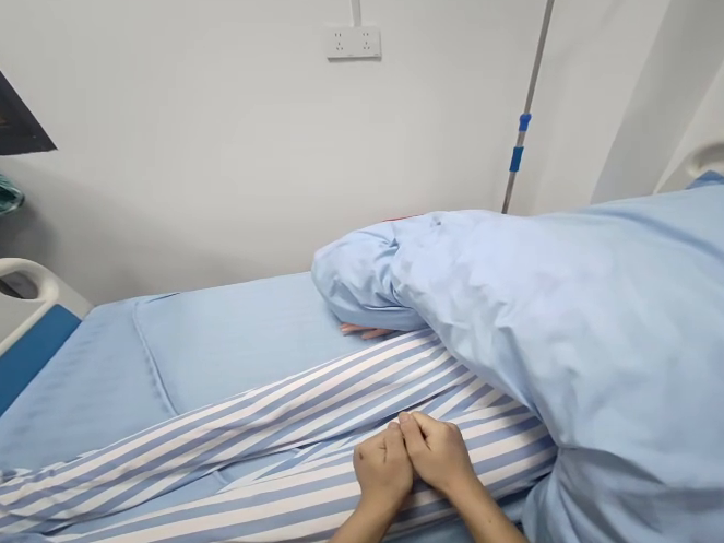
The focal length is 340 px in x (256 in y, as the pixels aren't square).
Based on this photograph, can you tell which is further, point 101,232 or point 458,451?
point 101,232

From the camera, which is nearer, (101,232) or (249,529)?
(249,529)

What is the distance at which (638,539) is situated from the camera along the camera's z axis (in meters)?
0.214

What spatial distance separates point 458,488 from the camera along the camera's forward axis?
0.293m

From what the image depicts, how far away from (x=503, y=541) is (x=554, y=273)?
1.109 feet

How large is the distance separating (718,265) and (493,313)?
0.722 feet

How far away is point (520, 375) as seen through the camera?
0.326 meters

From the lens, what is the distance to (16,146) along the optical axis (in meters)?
1.168

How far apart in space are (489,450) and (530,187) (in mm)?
1337

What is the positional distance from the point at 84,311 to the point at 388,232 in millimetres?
917

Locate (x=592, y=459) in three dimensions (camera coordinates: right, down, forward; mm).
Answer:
(195, 208, 250)

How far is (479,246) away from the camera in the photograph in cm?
46.3

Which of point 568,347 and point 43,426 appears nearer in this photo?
point 568,347

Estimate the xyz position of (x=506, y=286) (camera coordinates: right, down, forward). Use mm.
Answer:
(166, 23, 377)

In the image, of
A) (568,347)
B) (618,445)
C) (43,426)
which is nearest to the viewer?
(618,445)

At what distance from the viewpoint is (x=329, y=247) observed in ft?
2.490

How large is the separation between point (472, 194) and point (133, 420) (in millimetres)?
1458

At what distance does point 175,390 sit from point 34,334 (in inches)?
16.58

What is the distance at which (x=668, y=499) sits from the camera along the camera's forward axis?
20.1 centimetres

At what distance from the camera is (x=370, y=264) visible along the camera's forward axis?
0.613m

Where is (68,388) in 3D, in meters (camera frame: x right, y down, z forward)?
(-0.594, 0.316, 0.681)

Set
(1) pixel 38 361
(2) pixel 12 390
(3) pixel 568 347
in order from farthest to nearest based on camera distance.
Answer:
(1) pixel 38 361, (2) pixel 12 390, (3) pixel 568 347

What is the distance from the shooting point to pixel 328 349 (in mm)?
761
